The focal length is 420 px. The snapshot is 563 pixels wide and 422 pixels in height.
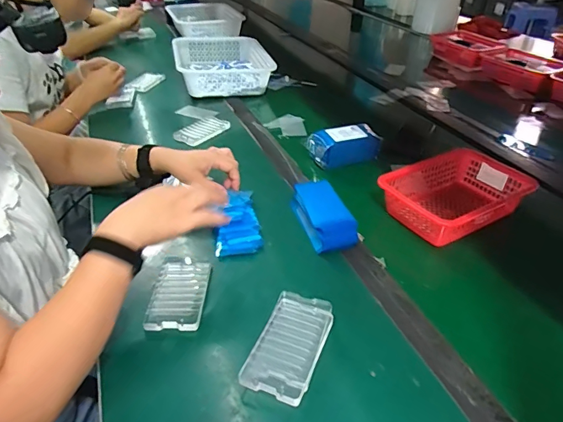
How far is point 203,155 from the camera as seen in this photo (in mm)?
702

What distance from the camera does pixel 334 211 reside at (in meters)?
0.64

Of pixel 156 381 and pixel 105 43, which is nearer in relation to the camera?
pixel 156 381

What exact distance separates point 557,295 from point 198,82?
0.93 m

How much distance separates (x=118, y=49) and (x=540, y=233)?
160.5cm

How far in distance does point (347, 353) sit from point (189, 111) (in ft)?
2.59

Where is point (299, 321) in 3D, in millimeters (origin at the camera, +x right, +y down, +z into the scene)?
(21, 131, 502)

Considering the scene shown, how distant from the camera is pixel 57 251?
0.62m

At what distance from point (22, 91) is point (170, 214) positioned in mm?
725

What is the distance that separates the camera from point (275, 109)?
1.21 m

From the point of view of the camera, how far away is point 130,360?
493mm

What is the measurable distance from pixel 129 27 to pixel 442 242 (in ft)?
5.17

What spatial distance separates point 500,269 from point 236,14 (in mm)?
1565

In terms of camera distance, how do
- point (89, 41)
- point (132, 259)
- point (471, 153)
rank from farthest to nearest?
point (89, 41)
point (471, 153)
point (132, 259)

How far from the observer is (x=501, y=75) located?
1.24 meters

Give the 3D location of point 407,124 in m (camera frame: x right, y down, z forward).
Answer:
(0.308, -0.213, 1.041)

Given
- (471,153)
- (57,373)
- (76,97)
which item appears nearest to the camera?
(57,373)

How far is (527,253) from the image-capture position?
2.347 feet

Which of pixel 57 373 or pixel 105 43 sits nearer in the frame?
pixel 57 373

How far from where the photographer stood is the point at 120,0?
3.483 feet

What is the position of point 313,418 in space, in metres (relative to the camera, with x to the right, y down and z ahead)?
(0.032, 0.211, 0.431)

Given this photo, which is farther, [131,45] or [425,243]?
[131,45]

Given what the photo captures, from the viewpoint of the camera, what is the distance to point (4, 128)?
569 mm
